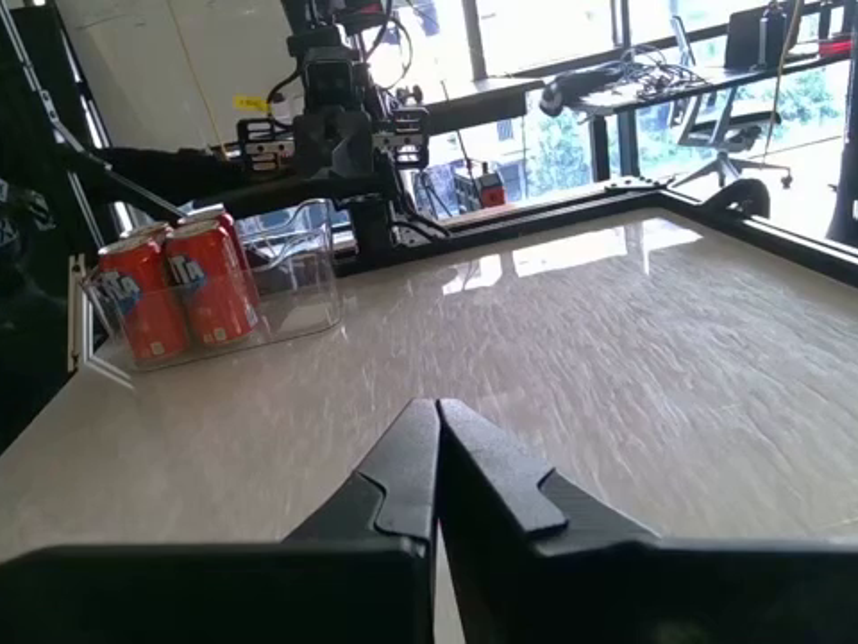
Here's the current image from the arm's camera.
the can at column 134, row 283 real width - 6 cm
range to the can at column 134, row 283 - 59 cm
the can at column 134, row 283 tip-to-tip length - 13 cm
